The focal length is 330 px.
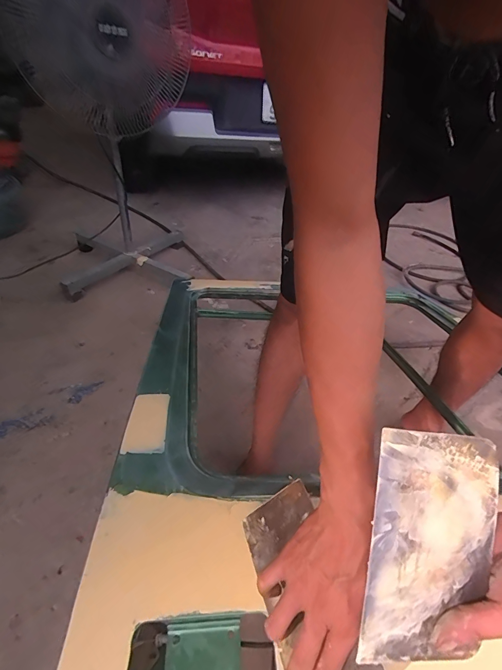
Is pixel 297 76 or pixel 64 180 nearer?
pixel 297 76

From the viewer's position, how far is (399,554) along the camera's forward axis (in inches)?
9.72

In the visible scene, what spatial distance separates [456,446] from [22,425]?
934mm

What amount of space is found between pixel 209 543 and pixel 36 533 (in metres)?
0.458

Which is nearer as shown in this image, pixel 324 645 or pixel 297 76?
pixel 297 76

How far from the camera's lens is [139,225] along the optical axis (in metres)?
1.488

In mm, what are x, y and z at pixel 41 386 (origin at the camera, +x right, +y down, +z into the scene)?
(-587, 144, 923)

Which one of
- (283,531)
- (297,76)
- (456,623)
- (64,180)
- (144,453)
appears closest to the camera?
(297,76)

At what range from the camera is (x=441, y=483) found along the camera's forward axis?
254 mm

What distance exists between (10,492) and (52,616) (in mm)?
260

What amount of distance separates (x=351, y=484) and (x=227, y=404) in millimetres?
673

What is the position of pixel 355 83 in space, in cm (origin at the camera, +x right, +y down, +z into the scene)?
(6.2, -15.1, 19.7)

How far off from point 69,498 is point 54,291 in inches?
34.01

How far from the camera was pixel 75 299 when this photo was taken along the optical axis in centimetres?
130.7

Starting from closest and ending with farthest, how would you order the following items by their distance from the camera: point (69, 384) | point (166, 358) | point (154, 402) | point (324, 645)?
point (324, 645), point (154, 402), point (166, 358), point (69, 384)

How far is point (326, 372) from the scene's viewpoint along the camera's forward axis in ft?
0.966

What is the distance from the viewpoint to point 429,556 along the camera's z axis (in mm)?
251

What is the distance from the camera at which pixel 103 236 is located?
138.0cm

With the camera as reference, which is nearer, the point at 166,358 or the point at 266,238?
the point at 166,358

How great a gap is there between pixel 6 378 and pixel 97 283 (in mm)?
530

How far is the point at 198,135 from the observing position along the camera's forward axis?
1.648m

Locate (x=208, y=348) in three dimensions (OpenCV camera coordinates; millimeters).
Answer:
(-147, 45, 1121)

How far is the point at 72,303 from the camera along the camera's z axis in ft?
4.197
